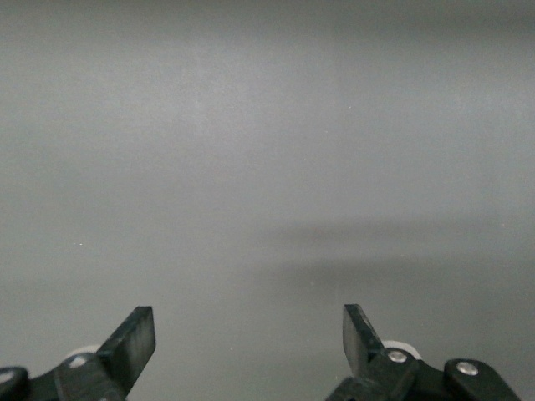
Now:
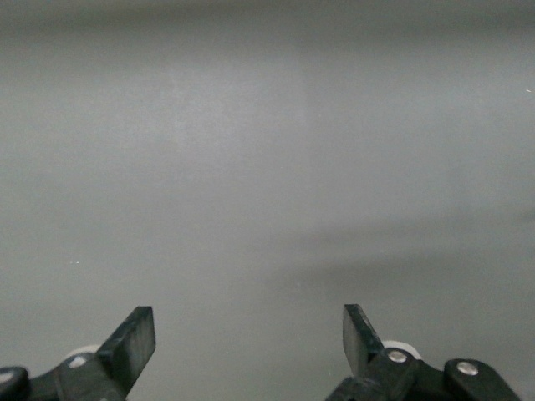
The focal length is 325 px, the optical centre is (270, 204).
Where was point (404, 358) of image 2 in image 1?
on the gripper
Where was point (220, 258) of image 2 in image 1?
[231, 251]
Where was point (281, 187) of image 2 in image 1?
[302, 180]
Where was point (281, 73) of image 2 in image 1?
[312, 58]
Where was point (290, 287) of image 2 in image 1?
[303, 287]
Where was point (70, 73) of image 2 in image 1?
[86, 41]
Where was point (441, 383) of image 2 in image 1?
on the gripper
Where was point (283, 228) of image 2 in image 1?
[301, 224]
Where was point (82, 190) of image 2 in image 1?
[90, 168]
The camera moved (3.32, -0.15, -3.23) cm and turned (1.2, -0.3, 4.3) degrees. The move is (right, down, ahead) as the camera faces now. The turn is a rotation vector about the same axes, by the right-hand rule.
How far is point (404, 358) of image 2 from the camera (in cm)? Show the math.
In image 1: it moves with the camera, so can't triangulate
Depth by eye ≈ 10.2 cm
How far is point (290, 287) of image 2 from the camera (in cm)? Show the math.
In image 1: (303, 287)
Lens distortion: small
With the camera's turn undone = (303, 287) rotated by (-1.2, 0.3, -4.3) degrees = (311, 292)
Shift in x = 311 - 290 = 21 px
Pixels from centre = 311 - 270 = 41 px
Depth = (focal length * move right - pixels from centre * move ahead) / shift = (325 * 3.32 - 41 * (-3.23)) / 21 = (1079 - (-132.43)) / 21 = 1211.43 / 21 = 57.7 cm
